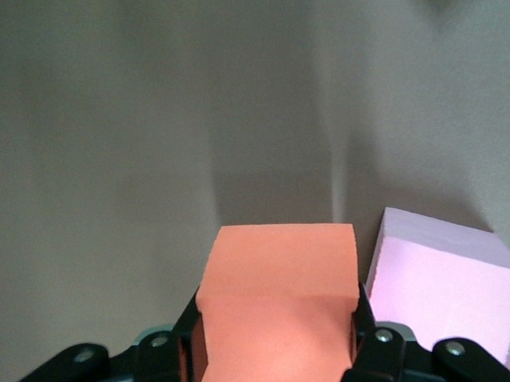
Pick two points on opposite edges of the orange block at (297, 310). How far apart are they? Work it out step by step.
Actual span ~ 5.2 cm
Opposite edges: (200, 310), (353, 310)
Span in pixels = 353 - 200 = 153 px
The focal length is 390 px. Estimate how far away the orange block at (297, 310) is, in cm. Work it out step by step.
Distance = focal length * actual span / span in pixels = 390 * 5.2 / 153 = 13.3 cm
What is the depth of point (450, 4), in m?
0.209
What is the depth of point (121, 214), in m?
0.260
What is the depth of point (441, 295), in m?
0.165
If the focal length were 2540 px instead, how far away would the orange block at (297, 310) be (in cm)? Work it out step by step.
Distance = focal length * actual span / span in pixels = 2540 * 5.2 / 153 = 86.3 cm
